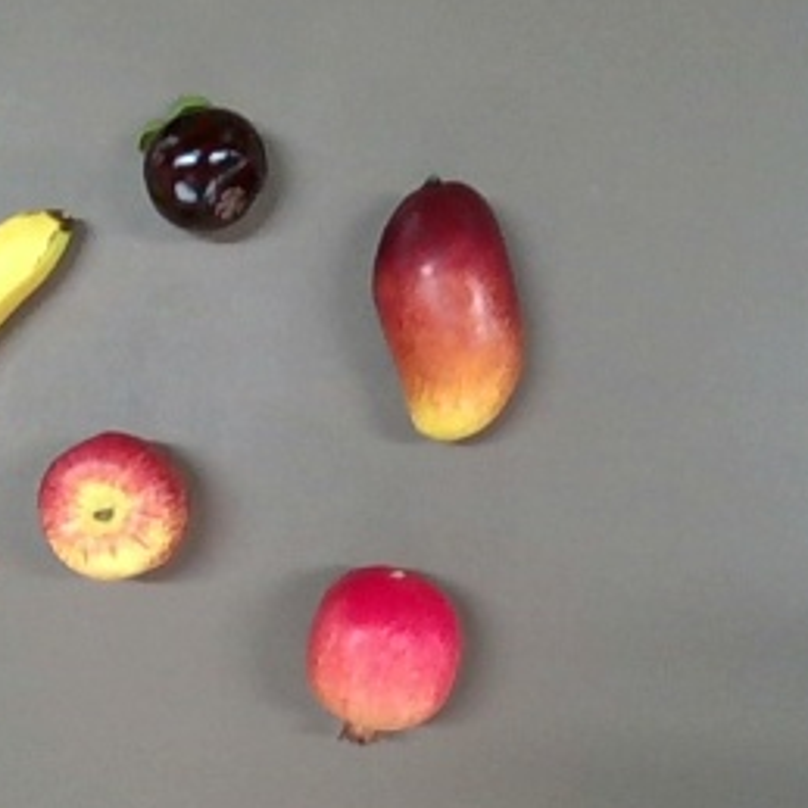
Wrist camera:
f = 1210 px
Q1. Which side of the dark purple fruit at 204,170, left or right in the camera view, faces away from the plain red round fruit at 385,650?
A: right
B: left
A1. B

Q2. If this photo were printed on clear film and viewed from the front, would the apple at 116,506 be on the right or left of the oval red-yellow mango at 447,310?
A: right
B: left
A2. B

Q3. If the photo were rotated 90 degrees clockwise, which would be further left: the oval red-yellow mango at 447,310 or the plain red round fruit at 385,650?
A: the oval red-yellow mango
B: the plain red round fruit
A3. B

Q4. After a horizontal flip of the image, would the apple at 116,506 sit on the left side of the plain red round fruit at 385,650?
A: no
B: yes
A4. A

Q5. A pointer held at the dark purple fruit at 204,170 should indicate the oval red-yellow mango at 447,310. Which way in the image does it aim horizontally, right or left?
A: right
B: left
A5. A

